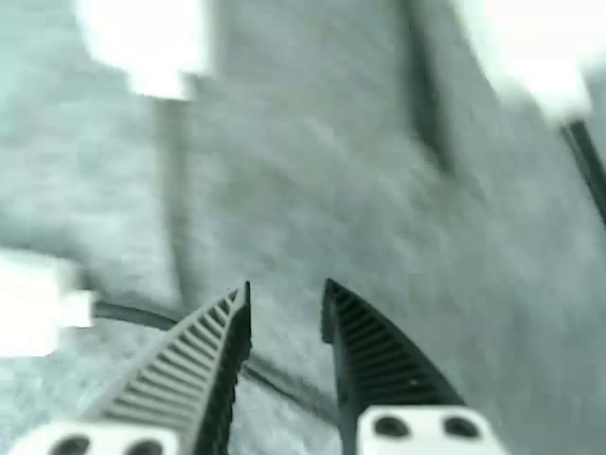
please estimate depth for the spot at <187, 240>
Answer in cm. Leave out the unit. 12.7
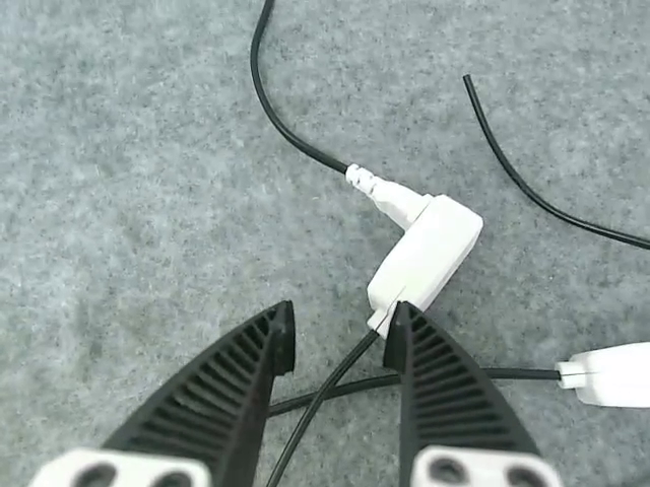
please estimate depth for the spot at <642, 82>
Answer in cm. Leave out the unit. 21.9
